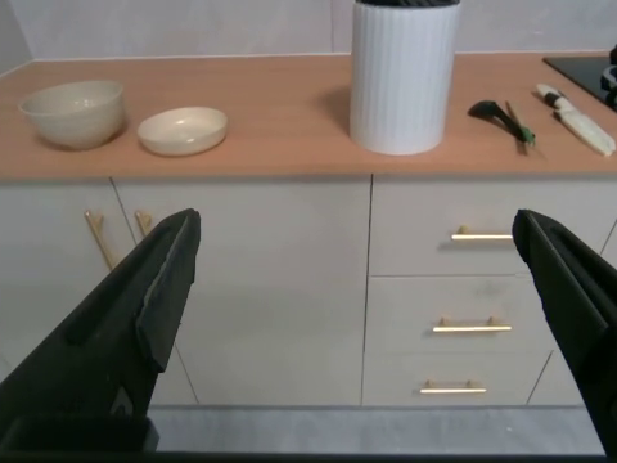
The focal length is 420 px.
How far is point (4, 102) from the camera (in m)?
0.791
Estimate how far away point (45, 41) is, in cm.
100.7
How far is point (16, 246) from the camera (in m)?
0.678
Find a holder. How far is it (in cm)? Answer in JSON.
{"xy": [404, 72], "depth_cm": 50.8}
